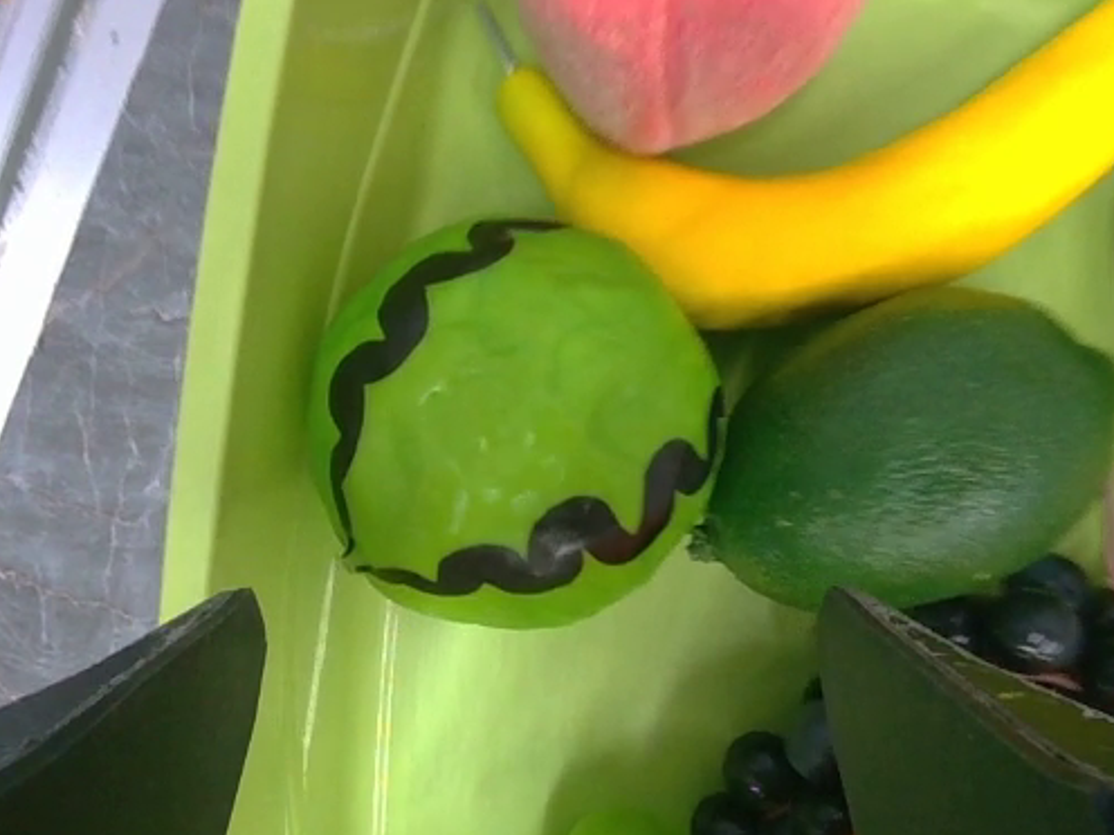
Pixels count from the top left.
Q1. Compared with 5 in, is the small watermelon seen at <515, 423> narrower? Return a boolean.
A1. true

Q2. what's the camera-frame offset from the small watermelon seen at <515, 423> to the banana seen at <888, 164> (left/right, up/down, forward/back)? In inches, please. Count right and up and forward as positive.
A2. (3.0, 2.2, 1.6)

